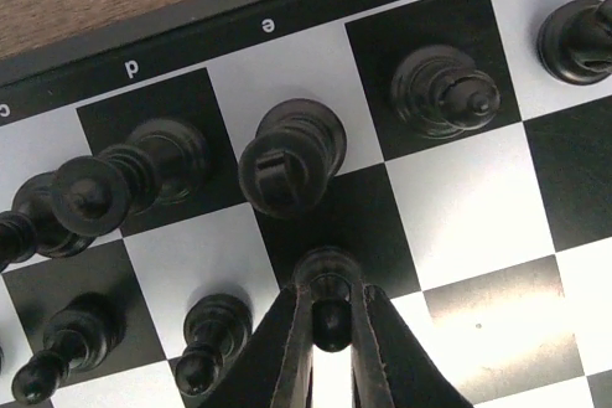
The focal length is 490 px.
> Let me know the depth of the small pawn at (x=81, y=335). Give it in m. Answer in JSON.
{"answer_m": 0.107}
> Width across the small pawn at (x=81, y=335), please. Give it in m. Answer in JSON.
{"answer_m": 0.012}
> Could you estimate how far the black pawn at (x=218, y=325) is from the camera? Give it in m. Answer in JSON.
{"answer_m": 0.106}
